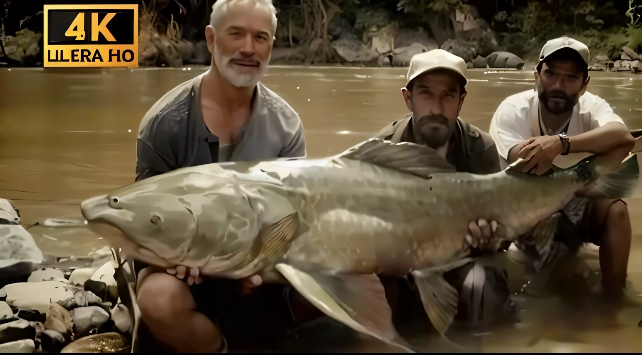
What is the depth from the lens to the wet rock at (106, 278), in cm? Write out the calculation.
Opposite edges: (112, 260), (112, 299)
Physical size across the view ≈ 14.3 cm
Size in the image = 299 - 260 = 39 px
Focal length ≈ 540 px
Depth = focal length · physical size / size in the image = 540 · 14.3 / 39 = 198.0 cm
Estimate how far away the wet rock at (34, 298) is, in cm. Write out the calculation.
Opposite edges: (5, 299), (73, 295)
Physical size across the view ≈ 24.0 cm
Size in the image = √((73 - 5)² + (299 - 295)²) = 68 px
Depth = focal length · physical size / size in the image = 540 · 24.0 / 68 = 190.6 cm
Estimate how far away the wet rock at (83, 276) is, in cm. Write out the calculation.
Opposite edges: (67, 283), (95, 270)
Physical size across the view ≈ 11.6 cm
Size in the image = √((95 - 67)² + (283 - 270)²) = 31 px
Depth = focal length · physical size / size in the image = 540 · 11.6 / 31 = 202.1 cm
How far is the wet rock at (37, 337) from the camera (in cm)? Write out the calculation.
Opposite edges: (32, 321), (41, 350)
Physical size across the view ≈ 10.1 cm
Size in the image = √((41 - 32)² + (350 - 321)²) = 30 px
Depth = focal length · physical size / size in the image = 540 · 10.1 / 30 = 181.8 cm
